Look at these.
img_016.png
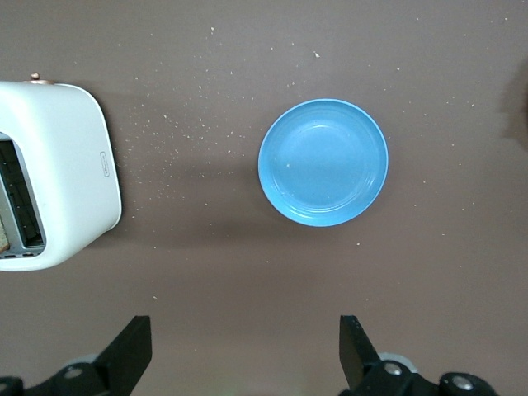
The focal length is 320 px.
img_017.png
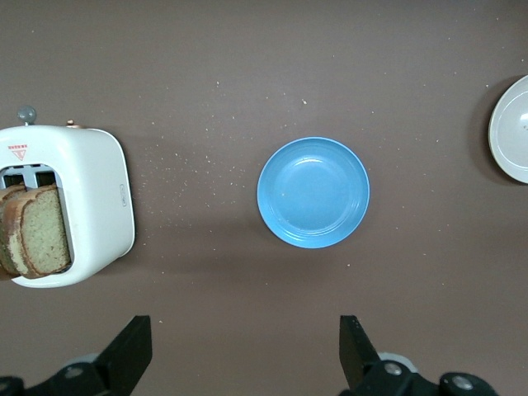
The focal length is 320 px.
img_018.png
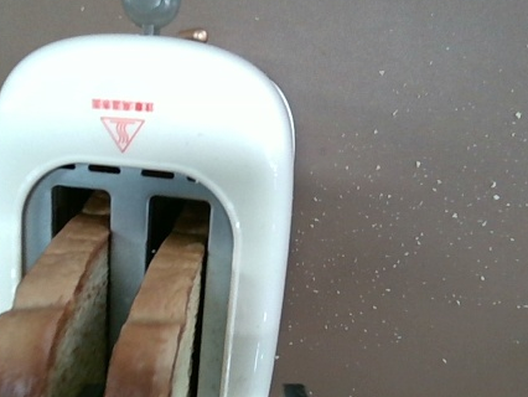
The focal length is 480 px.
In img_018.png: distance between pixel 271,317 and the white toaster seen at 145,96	10 cm
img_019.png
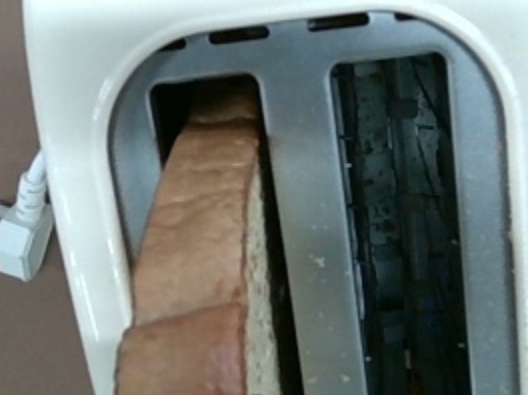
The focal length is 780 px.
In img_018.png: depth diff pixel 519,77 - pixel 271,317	13 cm
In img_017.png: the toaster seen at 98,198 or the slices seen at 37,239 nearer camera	the slices
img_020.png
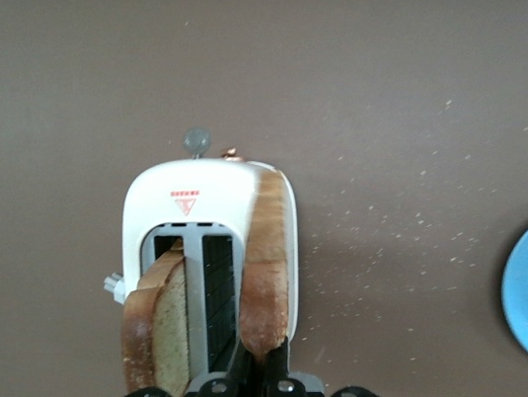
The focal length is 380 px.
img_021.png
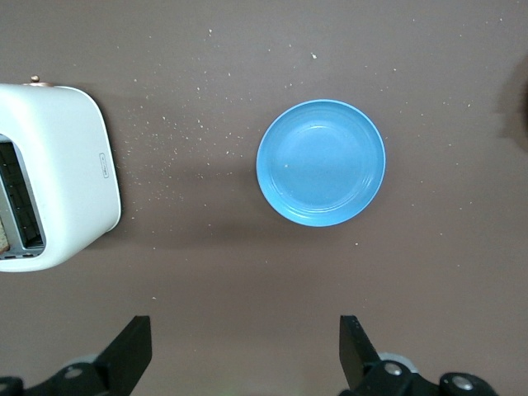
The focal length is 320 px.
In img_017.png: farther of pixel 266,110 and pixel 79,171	pixel 266,110
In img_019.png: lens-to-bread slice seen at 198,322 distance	13 cm
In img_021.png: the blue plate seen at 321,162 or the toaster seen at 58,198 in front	the toaster
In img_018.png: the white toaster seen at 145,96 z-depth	18 cm
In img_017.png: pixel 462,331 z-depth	63 cm
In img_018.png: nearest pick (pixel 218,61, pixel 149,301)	pixel 149,301
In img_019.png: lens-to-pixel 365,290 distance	19 cm
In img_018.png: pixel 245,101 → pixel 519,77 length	23 cm
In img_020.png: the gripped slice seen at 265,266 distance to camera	15 cm
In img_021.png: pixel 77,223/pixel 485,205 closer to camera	pixel 77,223
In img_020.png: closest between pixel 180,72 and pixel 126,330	pixel 126,330
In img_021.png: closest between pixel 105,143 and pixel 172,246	pixel 105,143
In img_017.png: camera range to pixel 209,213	59 cm
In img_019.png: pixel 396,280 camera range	20 cm
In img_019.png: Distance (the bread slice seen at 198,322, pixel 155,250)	2 cm
